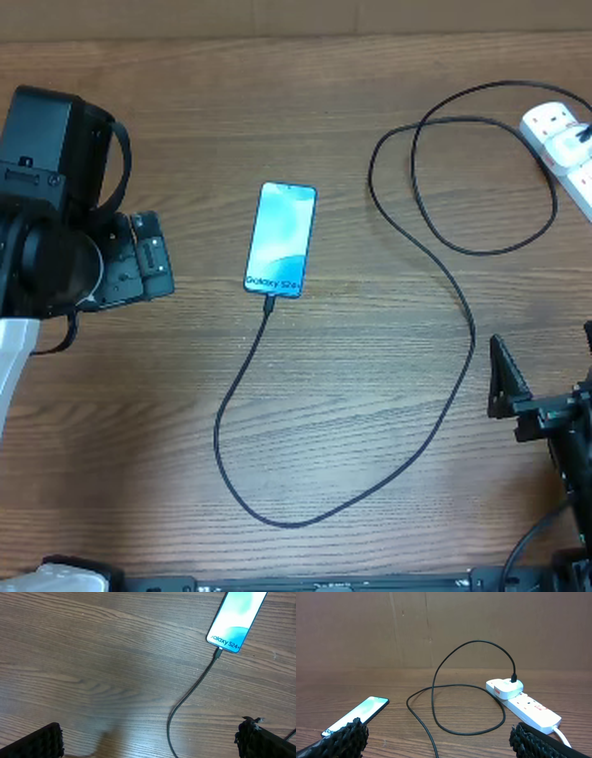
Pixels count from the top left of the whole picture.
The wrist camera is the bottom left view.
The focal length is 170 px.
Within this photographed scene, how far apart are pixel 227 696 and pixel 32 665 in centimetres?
43.8

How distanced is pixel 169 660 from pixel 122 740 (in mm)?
212

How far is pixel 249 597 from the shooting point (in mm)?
351

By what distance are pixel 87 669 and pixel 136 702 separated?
0.132m

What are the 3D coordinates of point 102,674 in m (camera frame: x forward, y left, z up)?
(0.378, 0.099, 0.001)

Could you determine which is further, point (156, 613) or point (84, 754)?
point (84, 754)

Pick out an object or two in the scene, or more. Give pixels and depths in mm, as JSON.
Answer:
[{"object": "thin black charger", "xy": [193, 686], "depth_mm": 383}]

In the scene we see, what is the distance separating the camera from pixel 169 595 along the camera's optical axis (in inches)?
14.06

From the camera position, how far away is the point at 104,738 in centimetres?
39.8

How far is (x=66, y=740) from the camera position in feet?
1.304

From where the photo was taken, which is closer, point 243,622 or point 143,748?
point 243,622

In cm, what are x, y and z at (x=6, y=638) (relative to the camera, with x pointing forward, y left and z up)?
(36.5, 30.8, 8.0)

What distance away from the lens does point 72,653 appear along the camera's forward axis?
0.371 m

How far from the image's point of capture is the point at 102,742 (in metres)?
0.399

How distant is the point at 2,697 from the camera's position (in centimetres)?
38.3

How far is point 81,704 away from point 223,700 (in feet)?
1.039

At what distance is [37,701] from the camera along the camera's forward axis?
0.385 metres
